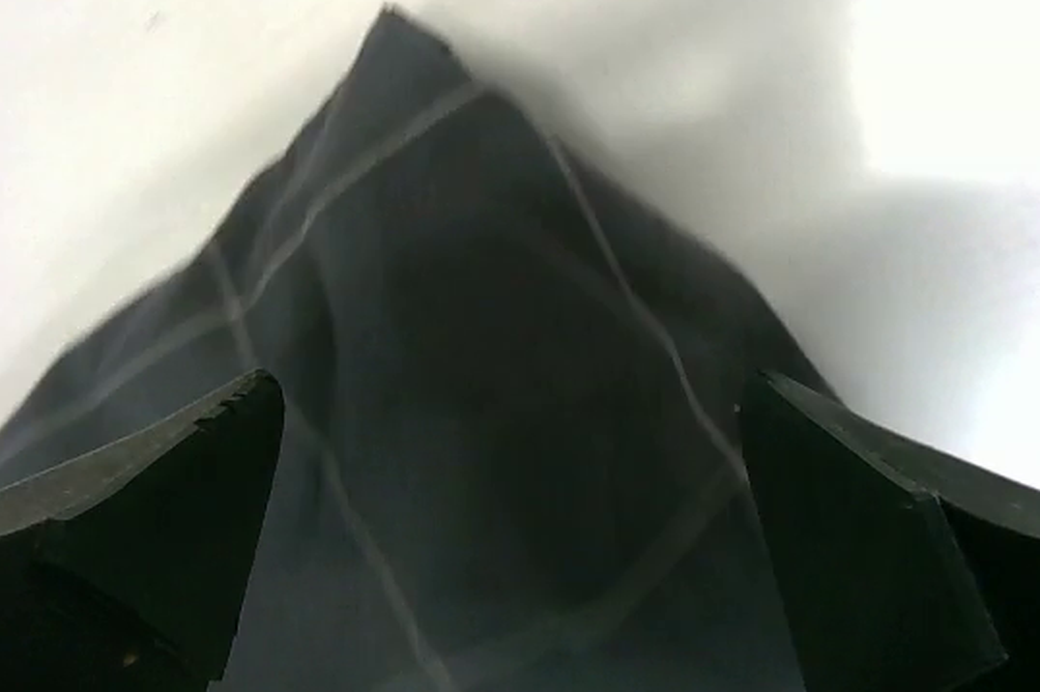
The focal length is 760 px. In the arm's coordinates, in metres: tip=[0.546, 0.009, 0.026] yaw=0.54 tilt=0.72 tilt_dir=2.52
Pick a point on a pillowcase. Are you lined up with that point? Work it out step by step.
Pillowcase: at (472, 441)
Going straight down, the gripper lands at: (528, 370)
Error right in the image ≈ -0.011 m
Error up in the image ≈ -0.017 m
Image right, in the arm's axes = (cos(yaw), sin(yaw)) = (cos(0.54), sin(0.54)) = (0.858, 0.514)
Image up, in the arm's axes = (-sin(yaw), cos(yaw)) = (-0.514, 0.858)
Move = error right × image right + error up × image up = -0.011 × (0.858, 0.514) + (-0.017) × (-0.514, 0.858) = (-0.001, -0.020) m
New position = tip + move = (0.546, 0.009) + (-0.001, -0.020) = (0.545, -0.011) m
Distance to move = √((-0.001)² + (-0.020)²) = 0.02002 m
Lined up (within 0.02 m)? 0.02002 ≥ 0.02, so no
